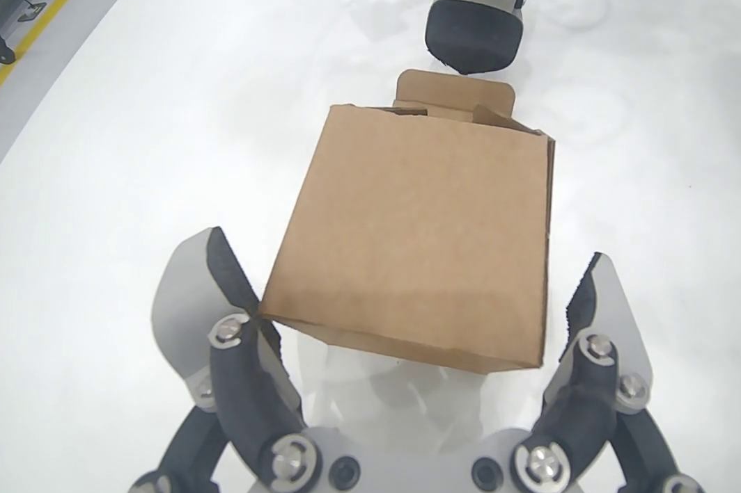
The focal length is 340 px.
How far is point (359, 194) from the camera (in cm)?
10.7
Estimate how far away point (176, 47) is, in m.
0.253
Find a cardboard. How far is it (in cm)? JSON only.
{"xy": [414, 249], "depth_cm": 9.9}
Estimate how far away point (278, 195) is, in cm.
20.1
